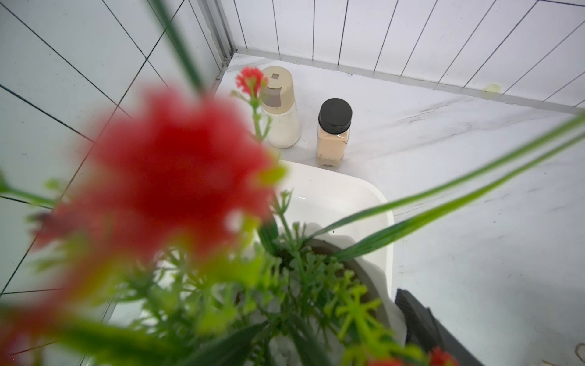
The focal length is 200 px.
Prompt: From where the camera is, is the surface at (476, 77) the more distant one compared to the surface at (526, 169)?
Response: Yep

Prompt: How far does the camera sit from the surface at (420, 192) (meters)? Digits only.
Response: 0.326

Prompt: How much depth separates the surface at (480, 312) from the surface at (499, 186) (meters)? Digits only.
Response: 0.056

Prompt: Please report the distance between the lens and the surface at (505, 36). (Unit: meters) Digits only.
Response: 0.327

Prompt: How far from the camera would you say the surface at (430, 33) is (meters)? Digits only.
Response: 0.350

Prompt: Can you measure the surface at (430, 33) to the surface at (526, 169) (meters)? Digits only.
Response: 0.267

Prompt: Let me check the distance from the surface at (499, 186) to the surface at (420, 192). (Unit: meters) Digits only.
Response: 0.128

